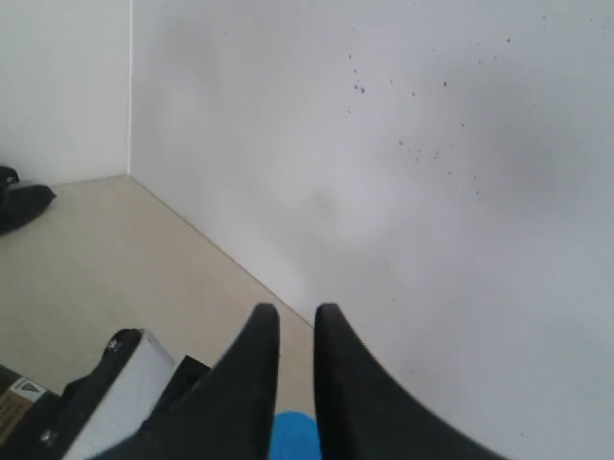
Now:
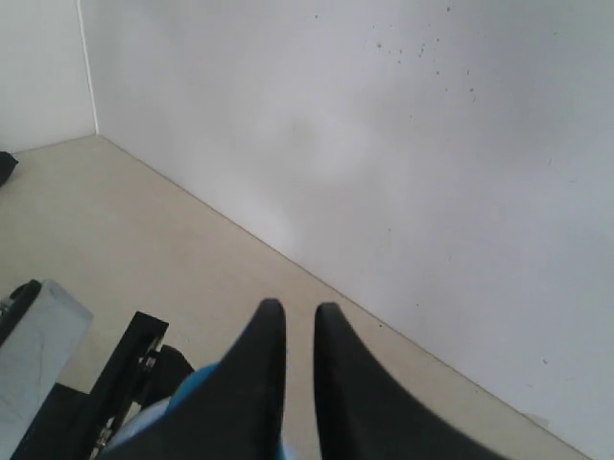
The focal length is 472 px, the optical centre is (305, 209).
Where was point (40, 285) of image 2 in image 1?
[140, 333]
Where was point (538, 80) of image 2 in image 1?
[533, 193]
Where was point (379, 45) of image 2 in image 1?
[401, 143]
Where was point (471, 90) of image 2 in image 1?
[477, 192]
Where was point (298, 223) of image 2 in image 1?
[311, 282]
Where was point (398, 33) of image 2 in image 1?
[419, 136]
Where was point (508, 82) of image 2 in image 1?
[508, 191]
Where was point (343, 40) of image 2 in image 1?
[371, 134]
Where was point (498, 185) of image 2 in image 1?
[494, 274]
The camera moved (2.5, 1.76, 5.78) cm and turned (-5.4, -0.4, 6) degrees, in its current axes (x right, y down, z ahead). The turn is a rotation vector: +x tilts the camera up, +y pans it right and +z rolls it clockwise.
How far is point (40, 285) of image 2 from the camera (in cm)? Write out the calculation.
In image 1: (140, 333)
Lens distortion: small
Corrected for the turn = (140, 333) rotated by (5.4, 0.4, -6) degrees = (158, 302)
Parallax in x = 158 - 40 = 118 px
Pixels from centre = 158 - 305 = -147 px
Depth = (focal length * move right - pixels from centre * move ahead) / parallax = (472 * 2.5 - (-147) * 5.78) / 118 = (1180 - (-849.66)) / 118 = 2029.66 / 118 = 17.2 cm
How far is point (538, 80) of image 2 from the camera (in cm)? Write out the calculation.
In image 1: (533, 193)
Lens distortion: small
Corrected for the turn = (533, 193) rotated by (5.4, 0.4, -6) degrees = (534, 124)
Parallax in y = 124 - 80 = 44 px
Pixels from centre = 124 - 209 = -85 px
Depth = (focal length * move down - pixels from centre * move ahead) / parallax = (472 * 1.76 - (-85) * 5.78) / 44 = (830.72 - (-491.3)) / 44 = 1322.02 / 44 = 30.0 cm
